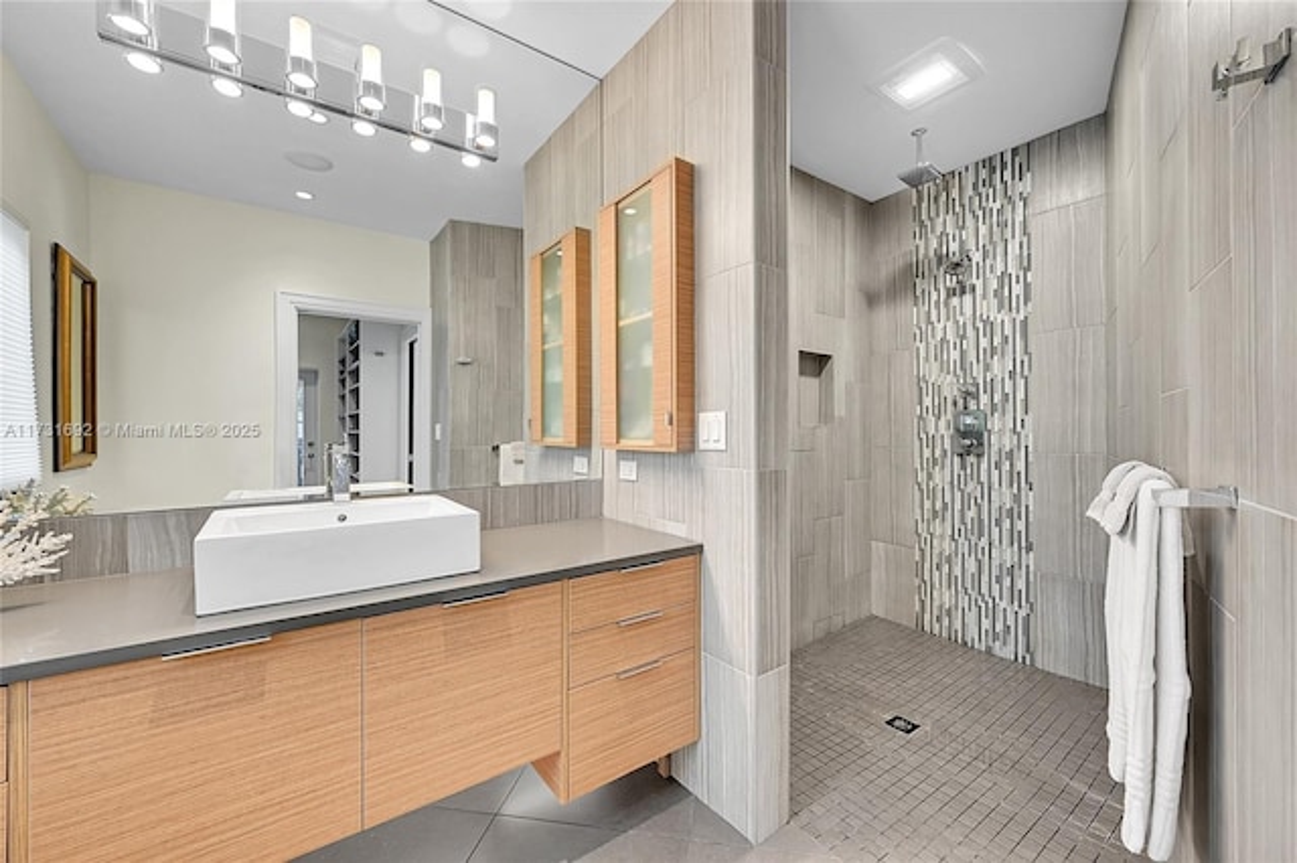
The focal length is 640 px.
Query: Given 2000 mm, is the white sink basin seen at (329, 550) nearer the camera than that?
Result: yes
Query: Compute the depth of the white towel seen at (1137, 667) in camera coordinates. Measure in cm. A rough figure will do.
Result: The depth is 114 cm.
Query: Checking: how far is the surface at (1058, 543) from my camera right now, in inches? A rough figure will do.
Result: 96 in, roughly.
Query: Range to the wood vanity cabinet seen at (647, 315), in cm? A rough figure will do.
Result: Approximately 183 cm.
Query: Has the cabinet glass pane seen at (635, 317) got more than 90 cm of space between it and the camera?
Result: yes
